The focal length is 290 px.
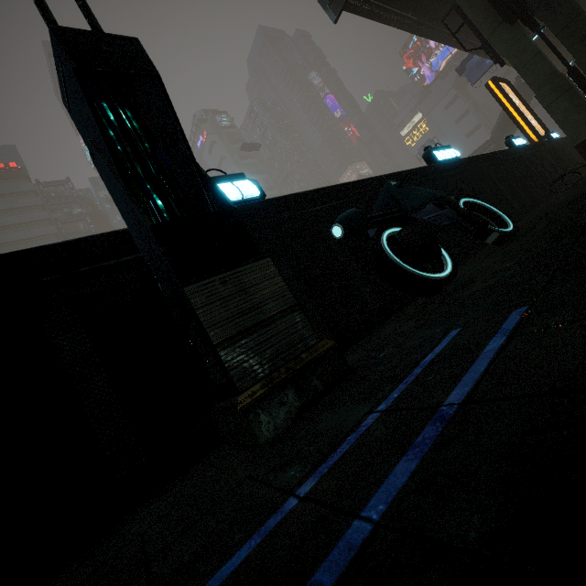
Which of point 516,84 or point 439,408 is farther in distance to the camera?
point 516,84

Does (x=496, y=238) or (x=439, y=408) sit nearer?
(x=439, y=408)

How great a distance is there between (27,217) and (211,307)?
65.1 m

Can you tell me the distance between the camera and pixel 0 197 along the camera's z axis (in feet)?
158

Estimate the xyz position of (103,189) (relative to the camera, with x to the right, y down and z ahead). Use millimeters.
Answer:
(-38376, -20907, 59469)

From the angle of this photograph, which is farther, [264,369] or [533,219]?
[533,219]

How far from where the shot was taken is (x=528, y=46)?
10.8 m

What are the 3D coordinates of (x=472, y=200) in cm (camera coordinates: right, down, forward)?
(280, -145, 458)

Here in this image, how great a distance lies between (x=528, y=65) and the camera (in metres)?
11.0

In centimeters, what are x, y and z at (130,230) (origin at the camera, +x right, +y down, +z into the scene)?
(-117, -45, 211)

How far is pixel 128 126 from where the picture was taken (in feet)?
8.02

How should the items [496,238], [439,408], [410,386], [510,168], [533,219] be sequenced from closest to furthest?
1. [439,408]
2. [410,386]
3. [496,238]
4. [533,219]
5. [510,168]

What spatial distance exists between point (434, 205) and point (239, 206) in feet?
8.47

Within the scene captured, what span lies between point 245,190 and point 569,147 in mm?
17172

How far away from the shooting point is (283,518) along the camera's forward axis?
798 mm

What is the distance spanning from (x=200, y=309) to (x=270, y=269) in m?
0.56

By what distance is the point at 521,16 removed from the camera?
418 inches

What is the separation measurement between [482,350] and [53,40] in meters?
3.11

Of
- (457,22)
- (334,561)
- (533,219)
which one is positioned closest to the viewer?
(334,561)

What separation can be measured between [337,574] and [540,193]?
10.9 meters

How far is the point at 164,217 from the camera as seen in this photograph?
2.12 m

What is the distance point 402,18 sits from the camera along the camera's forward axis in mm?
15000

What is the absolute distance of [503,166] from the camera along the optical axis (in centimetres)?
773
